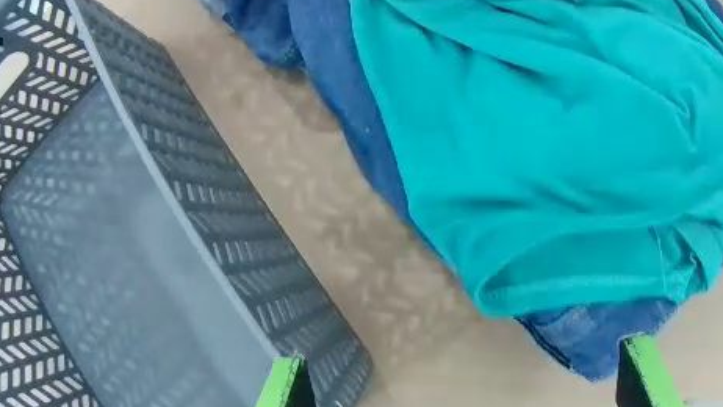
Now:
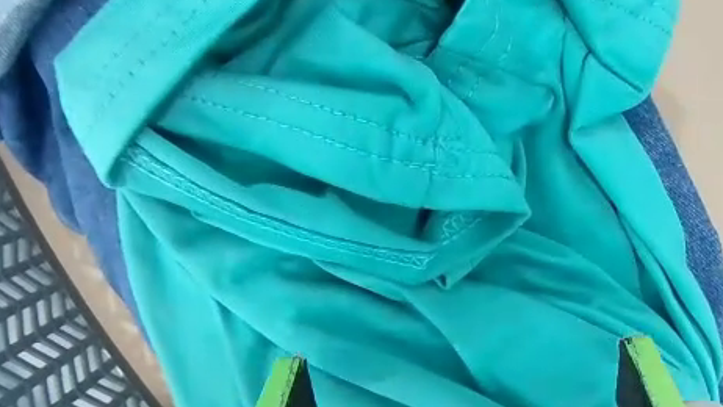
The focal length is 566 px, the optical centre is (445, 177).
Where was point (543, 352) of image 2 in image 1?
[641, 36]
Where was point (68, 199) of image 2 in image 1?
[271, 30]
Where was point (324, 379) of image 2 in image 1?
[504, 69]
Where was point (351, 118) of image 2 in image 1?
out of view
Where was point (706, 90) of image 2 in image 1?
out of view
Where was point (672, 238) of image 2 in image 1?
out of view
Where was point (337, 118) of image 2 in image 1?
out of view
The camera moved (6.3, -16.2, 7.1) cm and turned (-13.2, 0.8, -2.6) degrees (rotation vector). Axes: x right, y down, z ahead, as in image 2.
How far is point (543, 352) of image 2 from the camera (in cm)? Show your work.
Same point in image 1: (641, 36)
Lens distortion: too large to triangulate
Depth by eye: about 15.1 cm
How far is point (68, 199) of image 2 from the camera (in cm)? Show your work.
Same point in image 1: (271, 30)
Lens distortion: too large to triangulate
Depth by eye: about 20.1 cm
